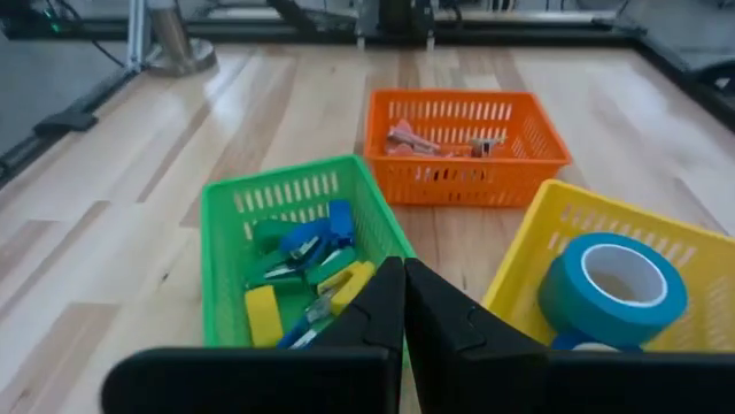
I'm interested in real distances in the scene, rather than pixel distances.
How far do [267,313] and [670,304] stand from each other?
0.711 ft

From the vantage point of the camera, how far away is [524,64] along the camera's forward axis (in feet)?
1.728

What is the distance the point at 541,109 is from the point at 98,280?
0.376 metres

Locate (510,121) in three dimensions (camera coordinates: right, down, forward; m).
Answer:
(0.137, -0.085, 0.358)

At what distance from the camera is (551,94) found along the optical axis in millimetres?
460

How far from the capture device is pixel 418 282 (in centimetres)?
8.5

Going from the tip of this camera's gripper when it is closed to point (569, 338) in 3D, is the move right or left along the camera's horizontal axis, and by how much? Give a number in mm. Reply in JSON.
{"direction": "right", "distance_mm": 99}

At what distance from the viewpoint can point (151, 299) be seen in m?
0.254

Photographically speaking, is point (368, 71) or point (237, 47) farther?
point (237, 47)

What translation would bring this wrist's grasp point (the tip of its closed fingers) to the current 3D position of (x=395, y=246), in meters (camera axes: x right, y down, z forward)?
(0.006, 0.004, 0.111)

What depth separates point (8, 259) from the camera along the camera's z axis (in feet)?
0.921

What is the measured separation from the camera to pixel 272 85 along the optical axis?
0.490m

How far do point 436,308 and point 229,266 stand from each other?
19.5cm

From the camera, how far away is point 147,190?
1.110ft

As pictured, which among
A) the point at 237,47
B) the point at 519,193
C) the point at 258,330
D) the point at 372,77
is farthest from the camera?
the point at 237,47

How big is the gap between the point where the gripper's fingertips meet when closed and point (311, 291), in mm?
151

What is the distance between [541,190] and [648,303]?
0.086m

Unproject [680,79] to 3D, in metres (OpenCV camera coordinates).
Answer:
(0.394, -0.163, 0.465)

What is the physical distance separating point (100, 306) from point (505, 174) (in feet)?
0.988

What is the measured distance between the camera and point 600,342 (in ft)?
0.647

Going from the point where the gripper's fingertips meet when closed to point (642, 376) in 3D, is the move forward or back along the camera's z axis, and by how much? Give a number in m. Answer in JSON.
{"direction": "back", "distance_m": 0.074}

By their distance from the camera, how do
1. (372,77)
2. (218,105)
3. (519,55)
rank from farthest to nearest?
(519,55)
(372,77)
(218,105)

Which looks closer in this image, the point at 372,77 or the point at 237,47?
the point at 372,77

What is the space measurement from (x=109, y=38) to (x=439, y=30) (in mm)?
542

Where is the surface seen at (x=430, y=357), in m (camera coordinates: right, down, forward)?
(0.012, 0.029, 0.074)

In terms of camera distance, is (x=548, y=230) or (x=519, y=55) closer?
(x=548, y=230)

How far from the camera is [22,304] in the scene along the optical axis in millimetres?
252
